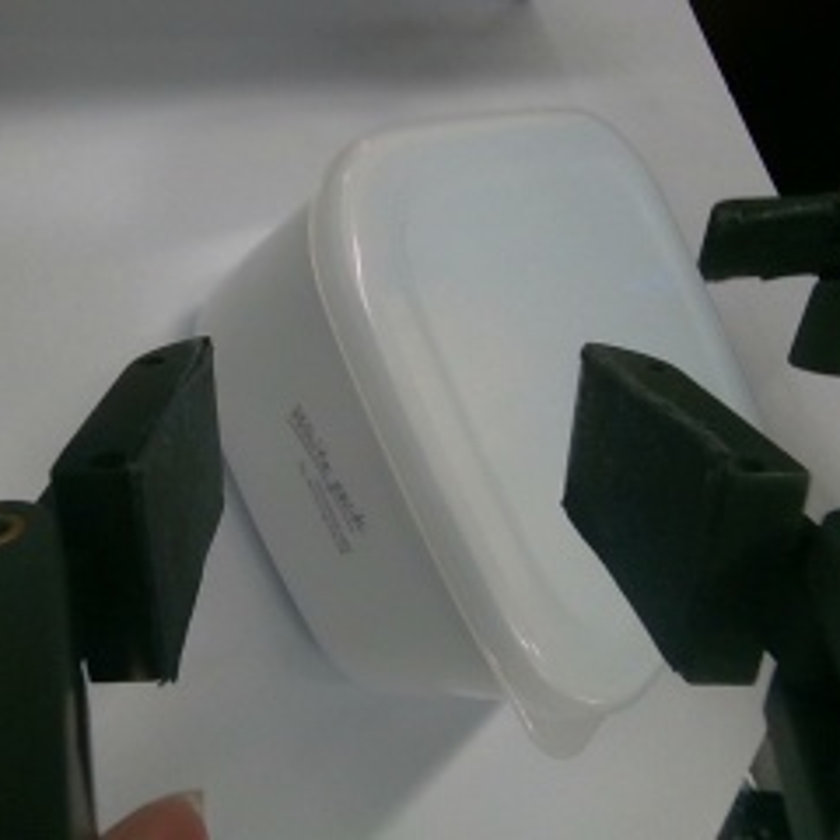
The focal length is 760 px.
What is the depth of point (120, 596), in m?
0.075
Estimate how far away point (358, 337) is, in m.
0.119
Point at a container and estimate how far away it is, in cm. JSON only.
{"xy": [481, 299], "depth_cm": 13.5}
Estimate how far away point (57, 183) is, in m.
0.164
